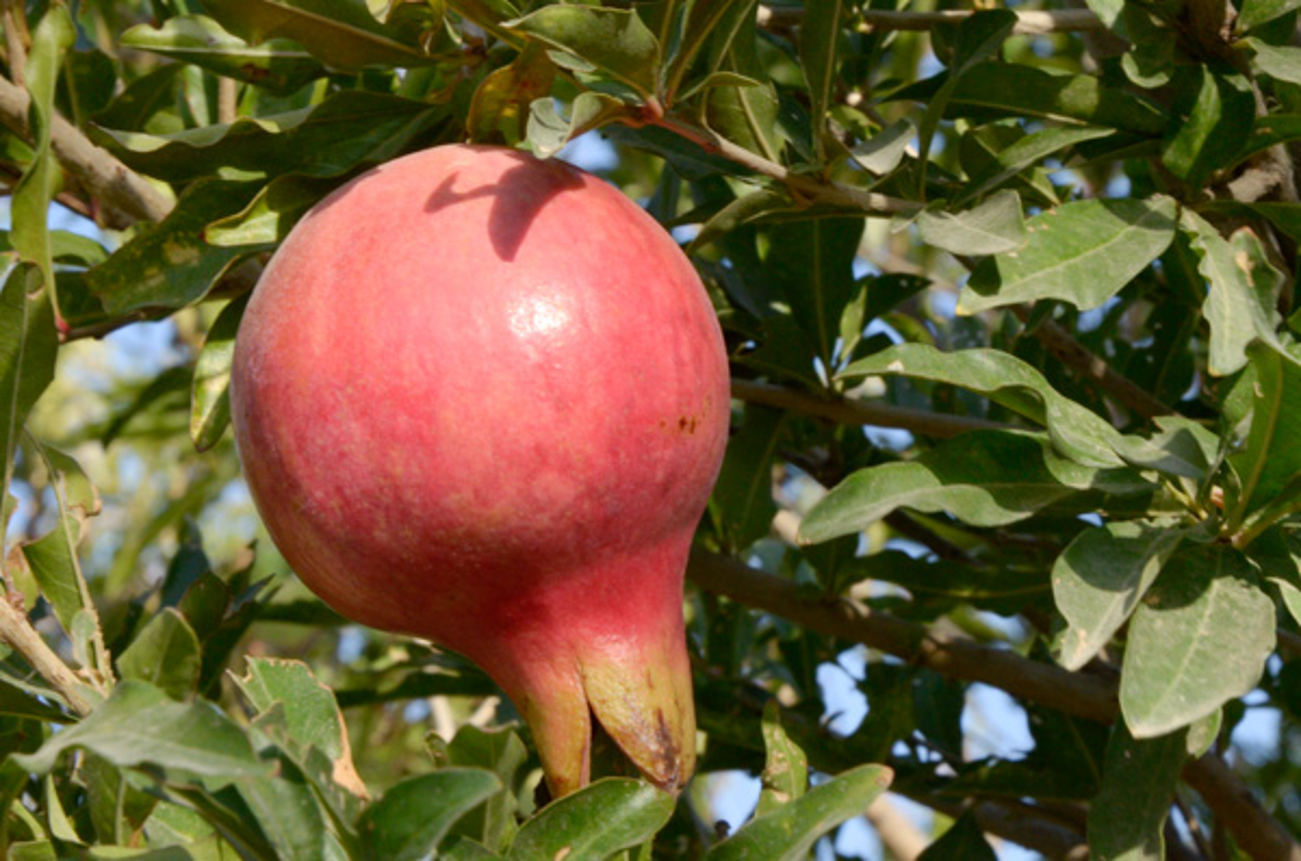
In the depth comparison of the pomegranate and the sunlit leaf at pixel column 1076, row 254, the closer one is the pomegranate.
In terms of distance to the camera, between the spot at column 504, row 458 and the spot at column 976, row 59 the larger belongs to the spot at column 976, row 59.
The range from the camera to the green leaf at pixel column 961, row 486 is 44.4 centimeters.
Going straight from the spot at column 731, row 1 to the sunlit leaf at pixel column 1076, row 254 covers 8.0 centimeters.
The spot at column 731, row 1 is at a depth of 43.5 centimeters.
